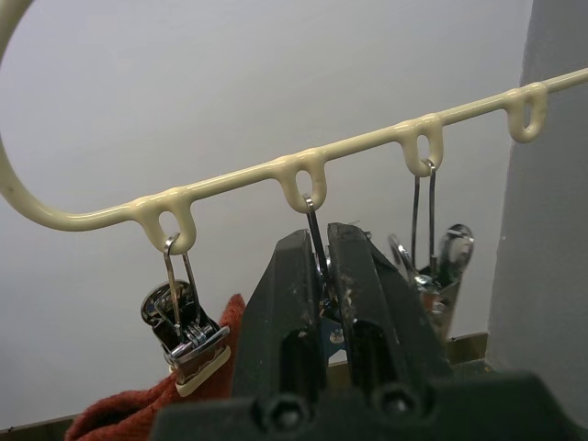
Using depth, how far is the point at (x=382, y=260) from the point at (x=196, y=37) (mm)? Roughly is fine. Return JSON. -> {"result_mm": 759}
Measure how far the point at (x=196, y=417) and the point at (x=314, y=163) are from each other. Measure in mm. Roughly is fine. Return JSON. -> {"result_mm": 82}
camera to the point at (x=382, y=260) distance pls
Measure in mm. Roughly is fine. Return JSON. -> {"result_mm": 83}
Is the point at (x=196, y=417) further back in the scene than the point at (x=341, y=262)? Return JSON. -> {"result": false}
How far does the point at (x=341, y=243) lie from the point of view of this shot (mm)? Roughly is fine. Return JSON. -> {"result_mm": 88}
